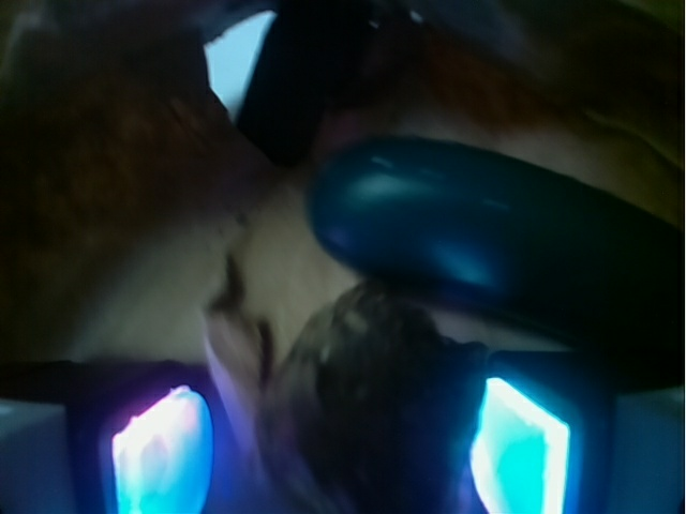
Input: What's the range from the camera to the surface at <225, 313>?
Output: 2.7 in
Input: What's the distance to the surface at <128, 243> from the camera position?
Output: 2.8 in
Input: Please estimate how far the surface at <70, 252> lies from the surface at <232, 97>.
Output: 1.8 in
